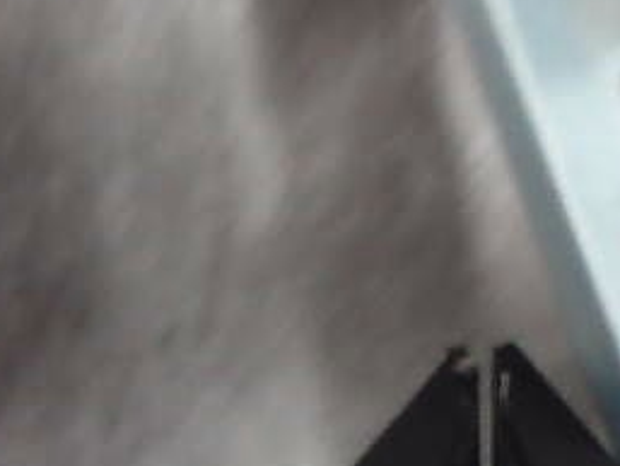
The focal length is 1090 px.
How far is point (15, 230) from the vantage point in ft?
0.46

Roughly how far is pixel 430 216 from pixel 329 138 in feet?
0.07

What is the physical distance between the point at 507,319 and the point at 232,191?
0.183 ft

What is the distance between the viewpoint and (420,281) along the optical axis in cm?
17.4

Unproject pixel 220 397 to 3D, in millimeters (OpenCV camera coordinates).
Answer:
(-11, 22, 154)

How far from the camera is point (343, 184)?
0.547ft

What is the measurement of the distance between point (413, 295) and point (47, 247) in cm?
5.8

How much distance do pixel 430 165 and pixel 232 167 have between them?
1.42 inches

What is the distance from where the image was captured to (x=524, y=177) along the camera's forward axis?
0.458 feet

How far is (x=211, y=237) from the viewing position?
15.4 centimetres

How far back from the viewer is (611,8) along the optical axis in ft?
0.51

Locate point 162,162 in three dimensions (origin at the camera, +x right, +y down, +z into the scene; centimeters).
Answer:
(-1.9, -0.9, 15.1)

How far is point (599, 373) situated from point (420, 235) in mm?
46

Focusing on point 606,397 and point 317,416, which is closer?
point 606,397

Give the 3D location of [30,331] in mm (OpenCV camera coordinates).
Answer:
(-33, 11, 140)

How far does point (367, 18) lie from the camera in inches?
6.71

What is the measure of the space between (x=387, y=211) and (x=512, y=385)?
2.67 inches

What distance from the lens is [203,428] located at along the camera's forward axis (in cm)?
15.2

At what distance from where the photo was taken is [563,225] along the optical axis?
5.36 inches

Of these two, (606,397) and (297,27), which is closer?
(606,397)
